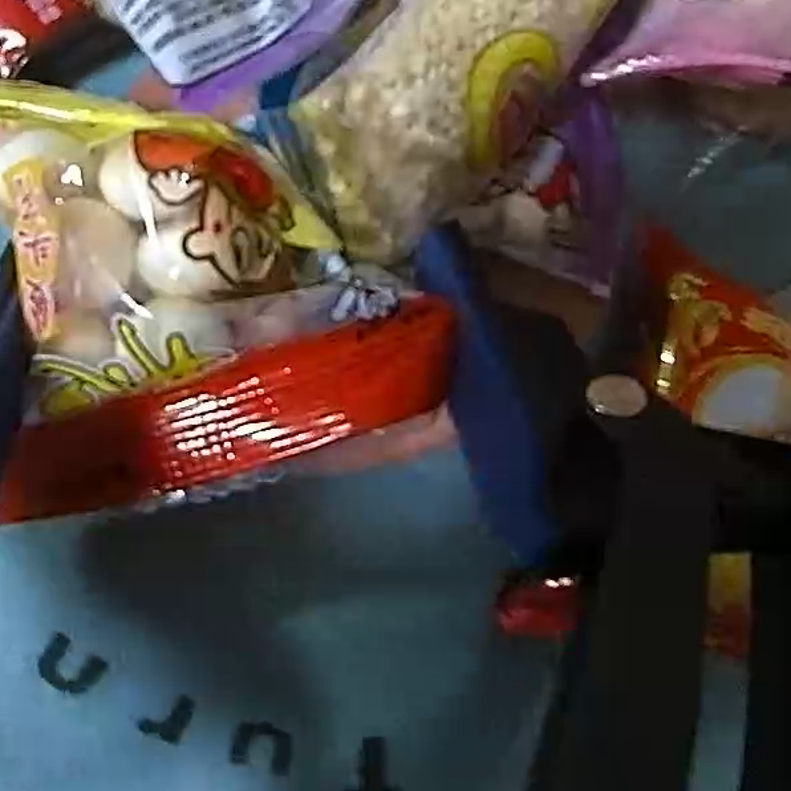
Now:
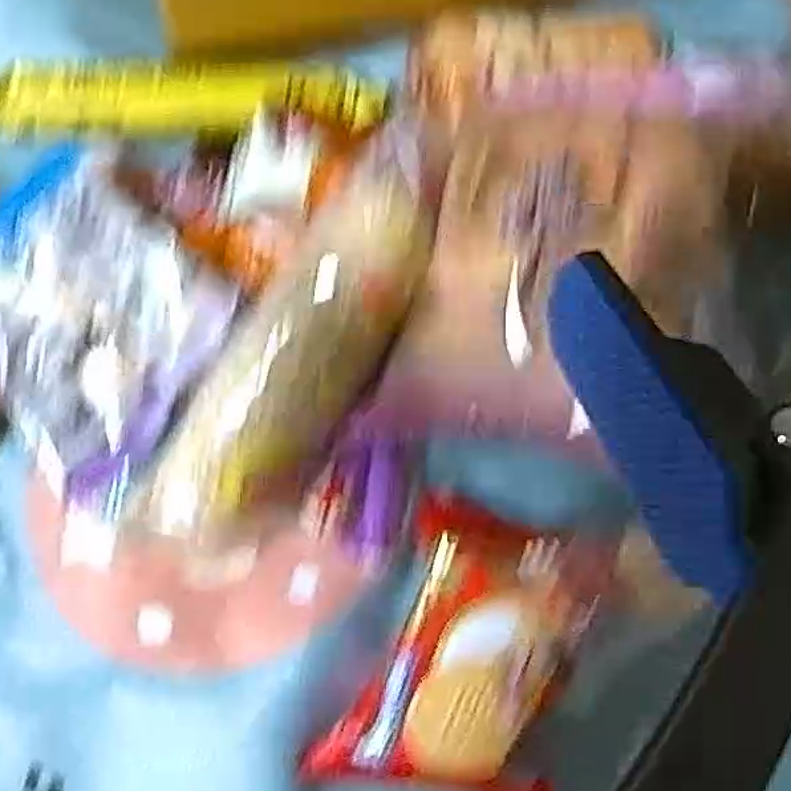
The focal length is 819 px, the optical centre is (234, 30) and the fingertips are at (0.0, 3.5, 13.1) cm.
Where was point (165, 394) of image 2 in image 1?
out of view
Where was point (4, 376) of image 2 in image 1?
out of view
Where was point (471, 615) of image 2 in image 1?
[734, 365]
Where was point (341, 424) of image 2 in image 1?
[599, 39]
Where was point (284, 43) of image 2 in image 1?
out of view
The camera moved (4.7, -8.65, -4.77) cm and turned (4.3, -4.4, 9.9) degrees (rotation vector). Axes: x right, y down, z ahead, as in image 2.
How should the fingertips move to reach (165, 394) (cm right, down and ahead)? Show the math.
In image 1: out of view, so can't triangulate
Depth ≈ 18.2 cm
Right of the camera ≈ -1.7 cm
Down from the camera ≈ 8.8 cm
Offset = (right, down, depth) - fingertips = (-1.7, 8.8, 18.2) - (0.0, 3.5, 13.1) = (-1.7, 5.3, 5.1) cm
Would the fingertips close on that exact spot? no
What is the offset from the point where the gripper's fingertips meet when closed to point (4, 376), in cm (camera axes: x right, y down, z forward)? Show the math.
In image 1: out of view, so can't triangulate
Depth ≈ 18.6 cm
Right of the camera ≈ -5.8 cm
Down from the camera ≈ 8.7 cm
Offset = (right, down, depth) - fingertips = (-5.8, 8.7, 18.6) - (0.0, 3.5, 13.1) = (-5.8, 5.2, 5.5) cm
Would the fingertips close on that exact spot? no
